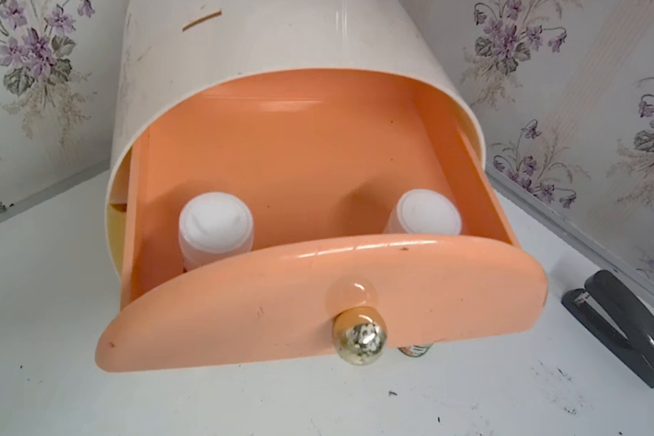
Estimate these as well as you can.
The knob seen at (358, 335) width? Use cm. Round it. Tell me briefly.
The knob seen at (358, 335) is approximately 2cm in width.
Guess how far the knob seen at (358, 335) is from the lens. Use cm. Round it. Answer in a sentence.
From the viewpoint of this photo, the knob seen at (358, 335) is 19cm away.
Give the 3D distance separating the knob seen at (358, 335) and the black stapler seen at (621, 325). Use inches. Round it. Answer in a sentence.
The real-world distance between the knob seen at (358, 335) and the black stapler seen at (621, 325) is approximately 15in.
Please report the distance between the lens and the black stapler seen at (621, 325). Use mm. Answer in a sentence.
The camera is separated from the black stapler seen at (621, 325) by 445mm.
